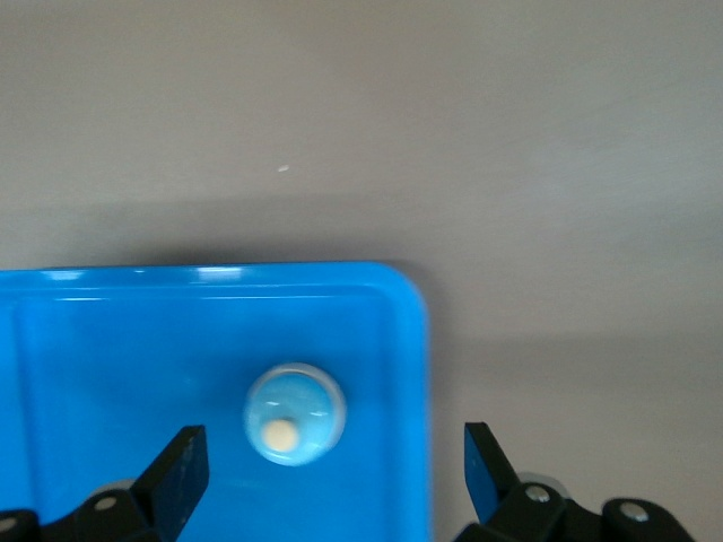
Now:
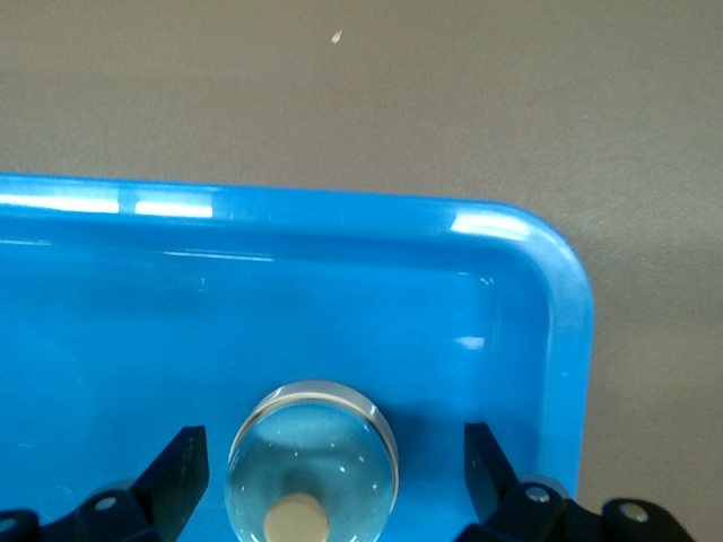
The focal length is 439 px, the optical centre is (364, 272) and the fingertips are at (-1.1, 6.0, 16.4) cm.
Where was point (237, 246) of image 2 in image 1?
[237, 292]
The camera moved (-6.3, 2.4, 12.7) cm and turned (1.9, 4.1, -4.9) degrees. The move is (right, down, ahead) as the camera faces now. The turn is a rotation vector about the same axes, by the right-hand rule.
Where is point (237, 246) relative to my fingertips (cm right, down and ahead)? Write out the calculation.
Same point in image 1: (237, 292)
Lens distortion: small
With the camera's turn undone = (237, 292) rotated by (-1.9, -4.1, 4.9) degrees = (200, 295)
Parallax in y = 295 - 246 = 49 px
Pixels from centre = 295 - 272 = 23 px
Depth = (focal length * move down - pixels from centre * move ahead) / parallax = (439 * 2.4 - 23 * 12.7) / 49 = (1053.6 - 292.1) / 49 = 761.5 / 49 = 15.5 cm
Right of the camera = (x - centre x) * depth / focal length = (237 - 364) * 15.5 / 439 = -4.5 cm
Down from the camera = (y - centre y) * depth / focal length = (246 - 272) * 15.5 / 439 = -0.9 cm
From the fingertips = (right, down, depth) - fingertips = (-4.5, -0.9, 15.5) - (-1.1, 6.0, 16.4) = (-3.4, -6.9, -0.9) cm
Between the fingers? no
